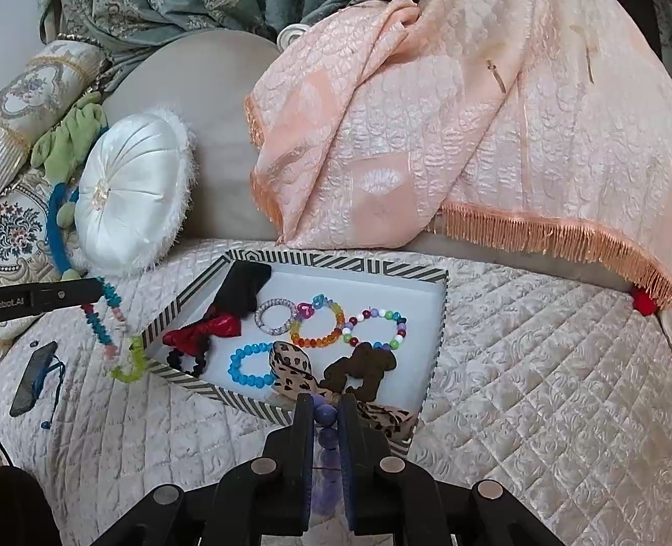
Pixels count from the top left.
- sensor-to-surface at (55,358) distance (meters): 0.369
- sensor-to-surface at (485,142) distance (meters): 0.354
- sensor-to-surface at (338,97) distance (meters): 0.428
